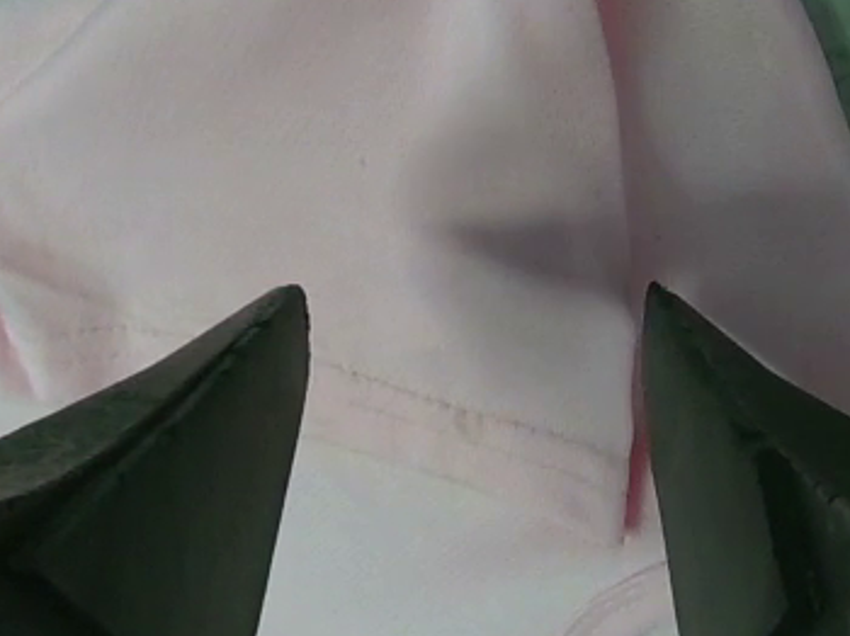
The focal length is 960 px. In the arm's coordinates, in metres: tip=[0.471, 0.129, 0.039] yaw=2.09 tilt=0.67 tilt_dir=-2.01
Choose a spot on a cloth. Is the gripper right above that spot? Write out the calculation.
Cloth: at (489, 81)
Where the gripper would land: (517, 268)
Offset right in the image ≈ -0.003 m
Offset up in the image ≈ 0.033 m
Image right, in the arm's axes = (cos(yaw), sin(yaw)) = (cos(2.09), sin(2.09)) = (-0.496, 0.868)
Image up, in the arm's axes = (-sin(yaw), cos(yaw)) = (-0.868, -0.496)
Move = offset right · image right + offset up · image up = -0.003 · (-0.496, 0.868) + 0.033 · (-0.868, -0.496) = (-0.027, -0.019) m
Target = tip + move = (0.471, 0.129) + (-0.027, -0.019) = (0.444, 0.110) m
Length of the move = √((-0.027)² + (-0.019)²) = 0.033 m
Lined up (within 0.02 m)? 0.033 ≥ 0.02, so no
